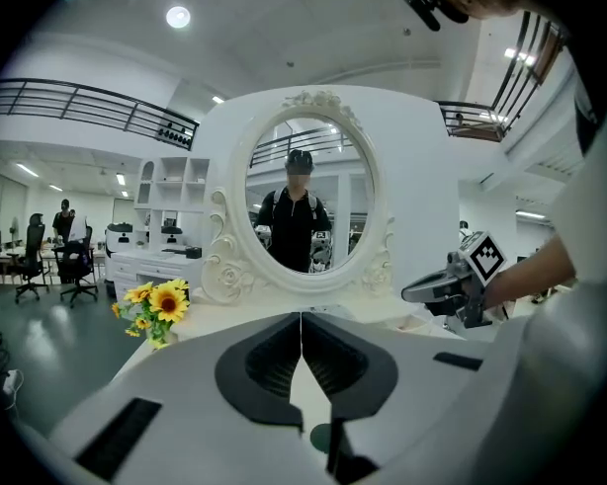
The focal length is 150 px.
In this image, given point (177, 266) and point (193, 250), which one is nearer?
point (177, 266)

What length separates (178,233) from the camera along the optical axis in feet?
6.892

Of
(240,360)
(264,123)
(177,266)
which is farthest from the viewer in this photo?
(177,266)

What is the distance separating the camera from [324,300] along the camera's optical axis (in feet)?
1.535

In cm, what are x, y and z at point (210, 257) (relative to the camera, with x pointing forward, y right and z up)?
(35.9, -25.0, -4.0)

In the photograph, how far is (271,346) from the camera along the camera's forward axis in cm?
6.6

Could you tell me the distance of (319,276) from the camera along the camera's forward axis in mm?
466

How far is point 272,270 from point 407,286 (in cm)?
32.7

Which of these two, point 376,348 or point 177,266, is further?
point 177,266

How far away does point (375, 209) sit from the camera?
52.7cm

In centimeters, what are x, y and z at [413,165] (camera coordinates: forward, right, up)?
(57.7, 53.0, 36.8)

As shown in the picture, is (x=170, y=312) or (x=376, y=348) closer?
(x=376, y=348)

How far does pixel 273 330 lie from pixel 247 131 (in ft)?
1.593

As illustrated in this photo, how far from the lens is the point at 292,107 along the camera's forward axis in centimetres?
38.8

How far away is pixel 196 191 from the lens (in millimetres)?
1479

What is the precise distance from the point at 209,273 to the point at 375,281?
1.788ft

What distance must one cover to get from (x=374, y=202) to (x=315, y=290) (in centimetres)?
39.1

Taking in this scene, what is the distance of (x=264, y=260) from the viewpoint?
39.5 centimetres

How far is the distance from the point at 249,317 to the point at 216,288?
0.123 meters

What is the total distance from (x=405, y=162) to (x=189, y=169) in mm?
2048

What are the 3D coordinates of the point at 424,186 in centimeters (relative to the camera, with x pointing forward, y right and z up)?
(58.1, 58.2, 26.9)

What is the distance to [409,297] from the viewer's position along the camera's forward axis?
0.755ft

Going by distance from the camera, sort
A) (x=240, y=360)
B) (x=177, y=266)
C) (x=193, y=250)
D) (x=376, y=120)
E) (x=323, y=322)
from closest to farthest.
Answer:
(x=240, y=360), (x=323, y=322), (x=376, y=120), (x=177, y=266), (x=193, y=250)
